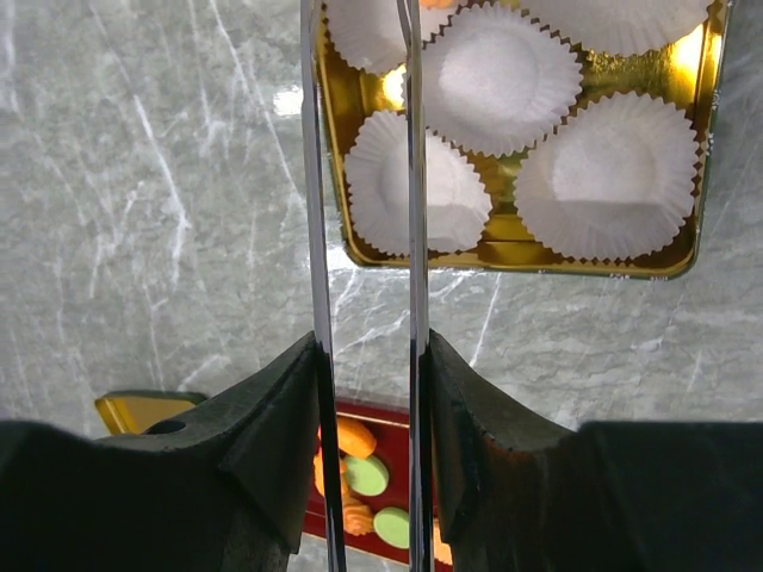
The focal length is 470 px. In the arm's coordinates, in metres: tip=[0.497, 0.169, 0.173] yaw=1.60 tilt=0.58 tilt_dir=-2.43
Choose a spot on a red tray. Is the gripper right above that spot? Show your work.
Red tray: pixel (388, 423)
Going straight down, the gripper lands at: (472, 226)
Gap right in the picture ≈ -0.059 m
Gap up in the picture ≈ -0.170 m
Picture right, in the arm's axes = (cos(yaw), sin(yaw)) = (cos(1.60), sin(1.60)) = (-0.029, 1.000)
Picture up, in the arm's axes = (-sin(yaw), cos(yaw)) = (-1.000, -0.029)
Move = gap right * picture right + gap up * picture up = -0.059 * (-0.029, 1.000) + (-0.170) * (-1.000, -0.029) = (0.172, -0.054) m
Target = tip + move = (0.497, 0.169) + (0.172, -0.054) = (0.669, 0.115) m
Distance to move = sqrt(0.172^2 + (-0.054)^2) = 0.180 m
Lined up (within 0.02 m)? 0.180 >= 0.02, so no
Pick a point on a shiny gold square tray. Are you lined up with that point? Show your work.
Shiny gold square tray: pixel (682, 72)
Going straight down, the gripper lands at: (472, 226)
Gap right in the picture ≈ 0.085 m
Gap up in the picture ≈ 0.077 m
Picture right, in the arm's axes = (cos(yaw), sin(yaw)) = (cos(1.60), sin(1.60)) = (-0.029, 1.000)
Picture up, in the arm's axes = (-sin(yaw), cos(yaw)) = (-1.000, -0.029)
Move = gap right * picture right + gap up * picture up = 0.085 * (-0.029, 1.000) + 0.077 * (-1.000, -0.029) = (-0.079, 0.083) m
Target = tip + move = (0.497, 0.169) + (-0.079, 0.083) = (0.418, 0.252) m
Distance to move = sqrt((-0.079)^2 + 0.083^2) = 0.115 m
Lined up (within 0.02 m)? 0.115 >= 0.02, so no
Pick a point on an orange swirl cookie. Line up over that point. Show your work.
Orange swirl cookie: pixel (359, 518)
Going straight down, the gripper lands at: (472, 226)
Gap right in the picture ≈ -0.091 m
Gap up in the picture ≈ -0.299 m
Picture right, in the arm's axes = (cos(yaw), sin(yaw)) = (cos(1.60), sin(1.60)) = (-0.029, 1.000)
Picture up, in the arm's axes = (-sin(yaw), cos(yaw)) = (-1.000, -0.029)
Move = gap right * picture right + gap up * picture up = -0.091 * (-0.029, 1.000) + (-0.299) * (-1.000, -0.029) = (0.302, -0.082) m
Target = tip + move = (0.497, 0.169) + (0.302, -0.082) = (0.799, 0.087) m
Distance to move = sqrt(0.302^2 + (-0.082)^2) = 0.313 m
Lined up to begin with (within 0.02 m)? 0.313 >= 0.02, so no
